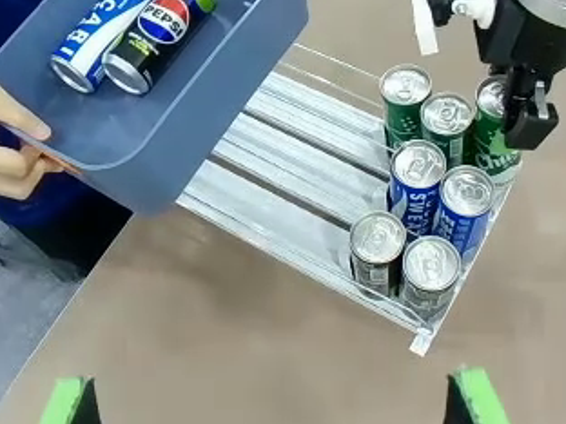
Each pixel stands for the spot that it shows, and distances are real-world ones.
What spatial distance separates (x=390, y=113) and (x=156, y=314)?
0.336 meters

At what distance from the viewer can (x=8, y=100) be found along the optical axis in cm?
49.5

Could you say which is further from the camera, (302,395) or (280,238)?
(280,238)

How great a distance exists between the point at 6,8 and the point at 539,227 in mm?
628

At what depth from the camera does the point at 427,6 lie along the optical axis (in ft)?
1.570

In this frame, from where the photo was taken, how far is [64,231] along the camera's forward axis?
35.54 inches

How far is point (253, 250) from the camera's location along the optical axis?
73.5 centimetres

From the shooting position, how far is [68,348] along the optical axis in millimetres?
712

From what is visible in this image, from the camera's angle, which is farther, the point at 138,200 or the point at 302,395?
the point at 302,395

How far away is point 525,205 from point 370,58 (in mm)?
275

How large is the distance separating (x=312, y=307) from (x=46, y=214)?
0.383m

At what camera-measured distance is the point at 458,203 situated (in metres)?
0.574

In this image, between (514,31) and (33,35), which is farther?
(33,35)

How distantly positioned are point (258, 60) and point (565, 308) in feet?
1.372

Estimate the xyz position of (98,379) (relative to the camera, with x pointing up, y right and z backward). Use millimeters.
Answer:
(-187, -203, -692)

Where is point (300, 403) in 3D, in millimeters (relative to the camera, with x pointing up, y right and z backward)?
(-198, 18, -658)

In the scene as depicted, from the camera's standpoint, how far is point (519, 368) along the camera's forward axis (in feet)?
2.105

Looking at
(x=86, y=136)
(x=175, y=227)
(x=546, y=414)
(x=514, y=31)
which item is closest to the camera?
(x=514, y=31)

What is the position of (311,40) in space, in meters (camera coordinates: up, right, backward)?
(0.228, 0.038, -0.850)

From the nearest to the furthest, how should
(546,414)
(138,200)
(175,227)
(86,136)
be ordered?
1. (138,200)
2. (86,136)
3. (546,414)
4. (175,227)

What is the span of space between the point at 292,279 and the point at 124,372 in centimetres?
21.3

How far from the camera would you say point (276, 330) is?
0.694m

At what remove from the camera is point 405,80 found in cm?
64.1
